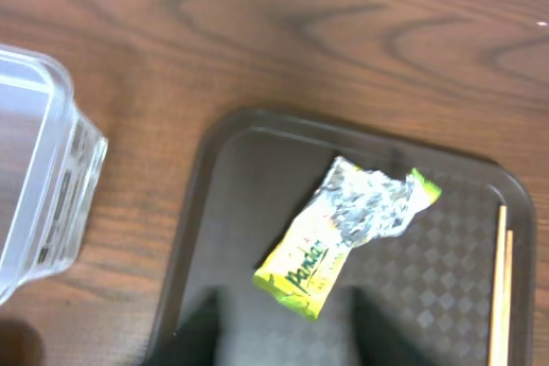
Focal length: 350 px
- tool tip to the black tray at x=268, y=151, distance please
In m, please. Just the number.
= 0.209
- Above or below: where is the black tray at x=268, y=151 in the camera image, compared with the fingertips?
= above
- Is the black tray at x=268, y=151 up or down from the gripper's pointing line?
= down
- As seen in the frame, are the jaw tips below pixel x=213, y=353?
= no
